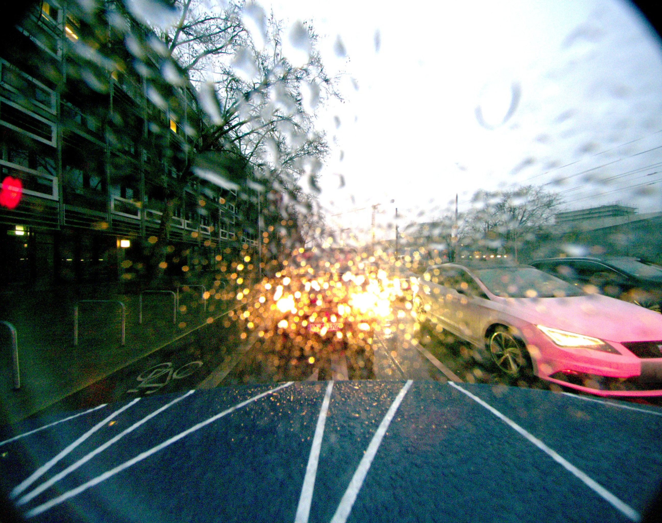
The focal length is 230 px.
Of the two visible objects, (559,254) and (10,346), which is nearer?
(10,346)

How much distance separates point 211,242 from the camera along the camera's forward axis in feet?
85.7

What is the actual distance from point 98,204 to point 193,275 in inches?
453

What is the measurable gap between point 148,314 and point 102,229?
11.2 meters

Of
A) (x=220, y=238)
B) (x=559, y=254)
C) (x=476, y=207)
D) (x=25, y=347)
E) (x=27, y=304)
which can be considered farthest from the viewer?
(x=476, y=207)

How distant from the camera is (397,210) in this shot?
3774 centimetres

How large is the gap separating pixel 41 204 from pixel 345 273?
14.5 m

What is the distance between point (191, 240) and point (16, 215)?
491 inches

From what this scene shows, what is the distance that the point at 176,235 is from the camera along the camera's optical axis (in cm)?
1981

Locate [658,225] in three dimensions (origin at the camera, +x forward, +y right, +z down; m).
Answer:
(28.97, 40.68, -4.87)

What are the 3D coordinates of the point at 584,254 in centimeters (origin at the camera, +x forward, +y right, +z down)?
(3789, 4109, -152)

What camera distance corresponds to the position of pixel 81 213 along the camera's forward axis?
12.0 m

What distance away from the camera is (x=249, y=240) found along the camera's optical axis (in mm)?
43539

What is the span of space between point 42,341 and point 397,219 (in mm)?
37872

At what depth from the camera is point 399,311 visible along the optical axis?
951 centimetres

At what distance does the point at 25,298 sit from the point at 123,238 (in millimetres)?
7447

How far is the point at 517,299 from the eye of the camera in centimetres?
430

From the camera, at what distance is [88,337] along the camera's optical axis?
523 cm

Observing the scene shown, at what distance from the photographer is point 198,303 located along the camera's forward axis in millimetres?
9559

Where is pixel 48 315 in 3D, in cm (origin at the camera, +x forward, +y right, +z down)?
(715, -874, 159)

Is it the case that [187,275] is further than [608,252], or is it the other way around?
[608,252]

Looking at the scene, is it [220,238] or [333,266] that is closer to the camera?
[333,266]

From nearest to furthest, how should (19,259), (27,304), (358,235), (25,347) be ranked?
(25,347) → (27,304) → (19,259) → (358,235)
